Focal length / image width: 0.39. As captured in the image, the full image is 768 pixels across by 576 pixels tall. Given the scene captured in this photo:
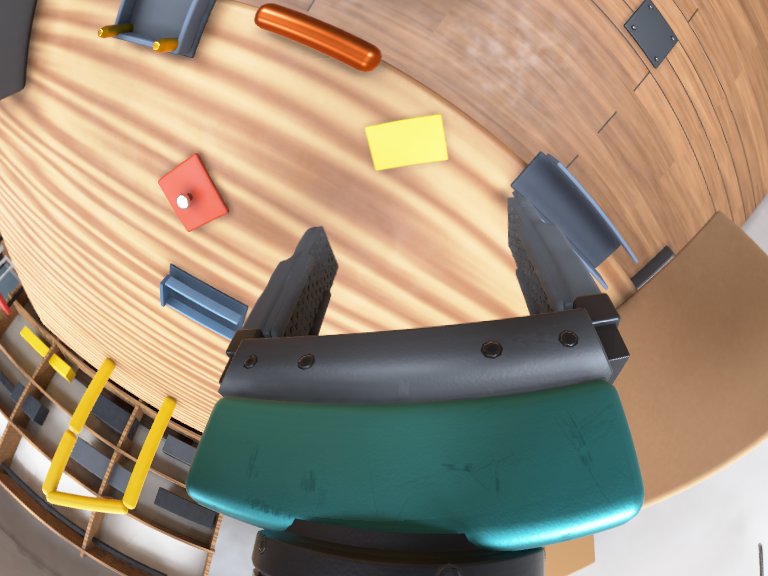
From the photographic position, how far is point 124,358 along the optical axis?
2.395 ft

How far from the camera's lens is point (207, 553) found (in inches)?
60.99

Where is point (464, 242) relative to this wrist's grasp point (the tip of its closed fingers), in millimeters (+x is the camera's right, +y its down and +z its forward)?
(77, -25, 185)

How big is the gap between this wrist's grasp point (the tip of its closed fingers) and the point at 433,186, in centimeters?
16.8

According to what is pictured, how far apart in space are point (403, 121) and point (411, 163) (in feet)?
0.145

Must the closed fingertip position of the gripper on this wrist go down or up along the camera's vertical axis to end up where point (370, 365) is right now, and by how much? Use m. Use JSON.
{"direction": "down", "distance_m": 0.045}

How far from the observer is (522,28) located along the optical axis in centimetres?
63.0

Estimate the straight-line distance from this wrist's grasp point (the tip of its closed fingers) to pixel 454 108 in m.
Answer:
0.176

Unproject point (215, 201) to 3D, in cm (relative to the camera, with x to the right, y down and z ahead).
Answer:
(-21.0, -10.8, 31.8)

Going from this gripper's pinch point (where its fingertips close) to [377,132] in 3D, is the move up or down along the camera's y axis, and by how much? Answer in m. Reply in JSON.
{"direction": "up", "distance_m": 0.122}

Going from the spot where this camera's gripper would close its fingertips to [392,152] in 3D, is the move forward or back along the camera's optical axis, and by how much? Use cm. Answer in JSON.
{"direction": "forward", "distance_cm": 12.1}

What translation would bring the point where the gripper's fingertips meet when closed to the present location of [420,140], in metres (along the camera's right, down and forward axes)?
(0.018, -0.114, 0.110)

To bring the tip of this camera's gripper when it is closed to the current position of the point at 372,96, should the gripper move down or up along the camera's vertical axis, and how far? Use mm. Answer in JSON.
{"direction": "up", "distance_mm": 152}

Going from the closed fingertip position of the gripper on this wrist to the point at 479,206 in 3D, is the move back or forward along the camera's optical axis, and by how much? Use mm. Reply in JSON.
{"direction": "forward", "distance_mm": 153}

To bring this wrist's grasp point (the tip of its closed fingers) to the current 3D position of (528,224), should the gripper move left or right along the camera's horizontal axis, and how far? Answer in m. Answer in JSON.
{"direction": "right", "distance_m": 0.042}

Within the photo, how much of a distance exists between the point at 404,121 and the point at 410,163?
0.044m

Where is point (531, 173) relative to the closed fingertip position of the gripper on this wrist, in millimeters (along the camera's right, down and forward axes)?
(135, -90, 114)

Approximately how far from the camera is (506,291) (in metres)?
0.376

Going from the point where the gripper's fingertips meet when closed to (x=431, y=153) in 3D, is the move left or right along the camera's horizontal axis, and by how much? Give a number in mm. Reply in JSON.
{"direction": "right", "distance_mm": 30}

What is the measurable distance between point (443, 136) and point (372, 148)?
0.070 m
